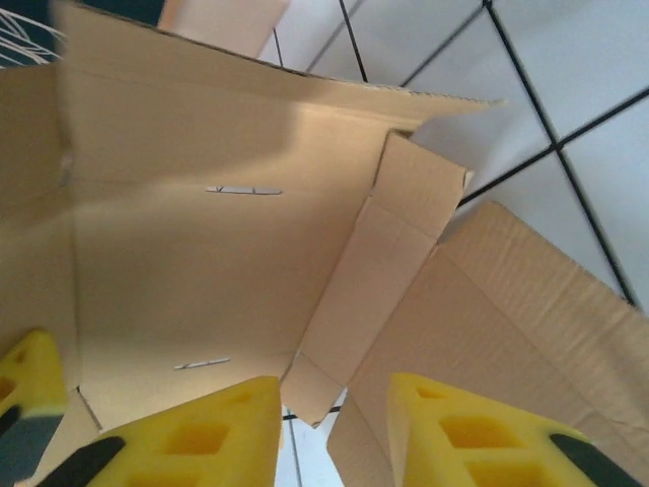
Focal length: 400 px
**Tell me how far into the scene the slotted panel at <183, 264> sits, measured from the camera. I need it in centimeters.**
20.9 cm

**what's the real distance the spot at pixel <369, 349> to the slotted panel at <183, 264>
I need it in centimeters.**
14.9 cm

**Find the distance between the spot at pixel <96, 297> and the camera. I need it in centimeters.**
19.9 cm

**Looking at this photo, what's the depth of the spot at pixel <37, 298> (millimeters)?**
169 mm

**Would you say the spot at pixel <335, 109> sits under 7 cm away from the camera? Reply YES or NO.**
NO

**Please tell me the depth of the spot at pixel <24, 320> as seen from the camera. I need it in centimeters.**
16.8 cm

